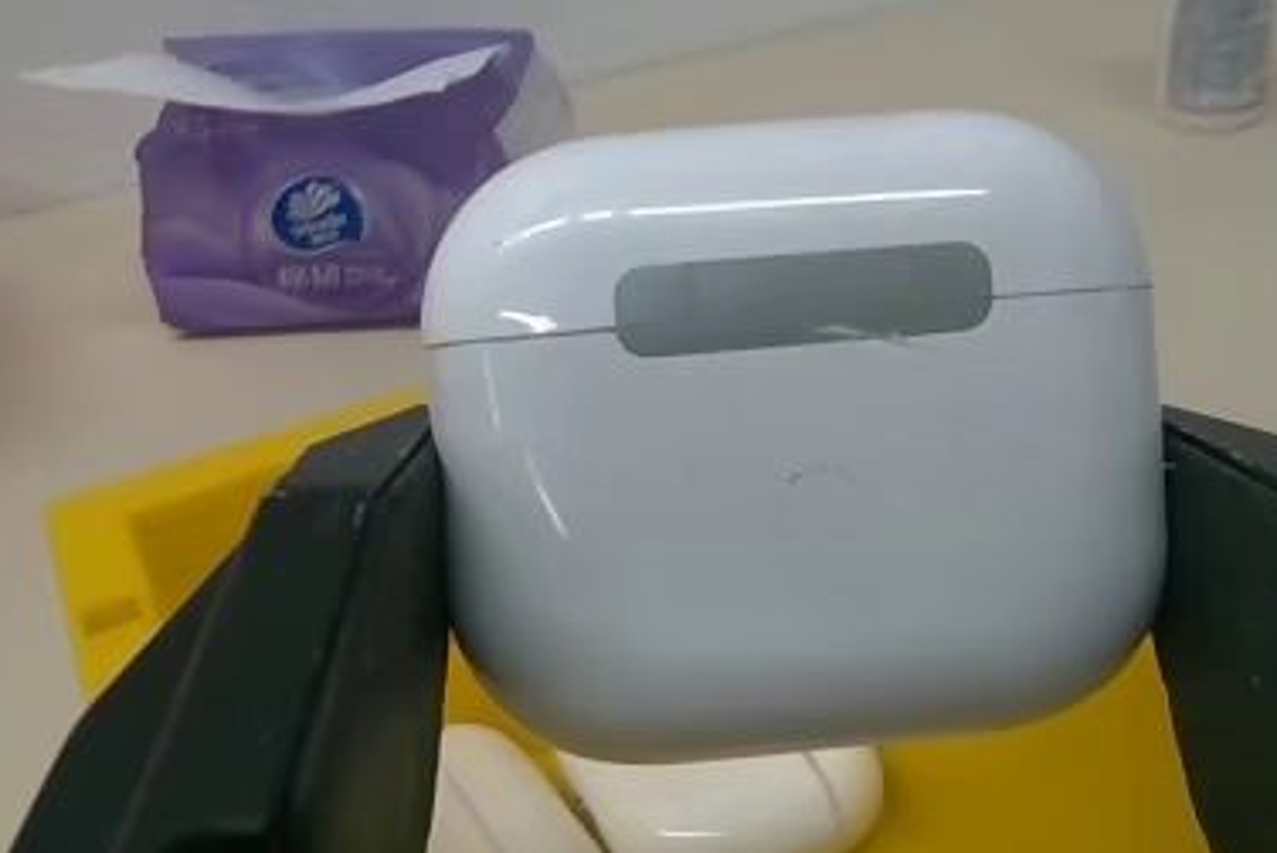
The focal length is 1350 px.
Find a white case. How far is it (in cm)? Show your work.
Position in the image: (796, 419)
Edges: (446, 464), (1157, 405)
Size in the image = √((1157 − 446)² + (464 − 405)²) = 713 px
Physical size ≈ 4.8 cm
Depth = focal length × physical size ÷ size in the image = 1350 × 4.8 ÷ 713 = 9.1 cm
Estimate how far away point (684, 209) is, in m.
0.090
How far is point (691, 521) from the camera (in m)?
0.087
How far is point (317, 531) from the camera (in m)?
0.078
